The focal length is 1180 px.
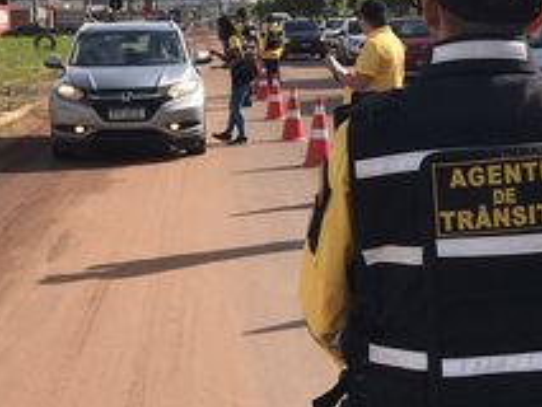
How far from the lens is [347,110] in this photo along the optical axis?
2053 millimetres

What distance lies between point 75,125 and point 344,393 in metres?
12.2

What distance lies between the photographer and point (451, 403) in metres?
1.96

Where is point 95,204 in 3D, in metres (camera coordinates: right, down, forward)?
(-1.63, 0.01, 10.91)

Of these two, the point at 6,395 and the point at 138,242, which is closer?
the point at 6,395

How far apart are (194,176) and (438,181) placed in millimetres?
10886

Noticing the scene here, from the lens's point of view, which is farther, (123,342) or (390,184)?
(123,342)

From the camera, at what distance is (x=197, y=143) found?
1451cm

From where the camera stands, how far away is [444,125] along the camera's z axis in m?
1.95

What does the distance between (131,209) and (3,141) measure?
6625 mm

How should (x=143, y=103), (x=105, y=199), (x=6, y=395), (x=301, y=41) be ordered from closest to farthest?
(x=6, y=395) → (x=105, y=199) → (x=143, y=103) → (x=301, y=41)

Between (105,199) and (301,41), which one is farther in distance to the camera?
(301,41)

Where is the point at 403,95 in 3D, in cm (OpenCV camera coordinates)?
(22, -18, 199)

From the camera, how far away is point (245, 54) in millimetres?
16061

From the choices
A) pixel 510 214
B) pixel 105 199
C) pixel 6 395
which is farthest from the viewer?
pixel 105 199

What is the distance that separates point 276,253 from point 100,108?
19.3 ft

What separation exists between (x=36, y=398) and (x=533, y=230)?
3827 mm

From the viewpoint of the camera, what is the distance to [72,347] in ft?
20.4

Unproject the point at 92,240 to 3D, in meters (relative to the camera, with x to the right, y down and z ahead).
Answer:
(-1.38, 0.29, 9.12)

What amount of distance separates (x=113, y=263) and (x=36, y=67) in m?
30.9

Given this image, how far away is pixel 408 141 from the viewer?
1.95 meters

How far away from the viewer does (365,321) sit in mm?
2069

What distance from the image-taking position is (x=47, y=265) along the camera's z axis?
27.0ft
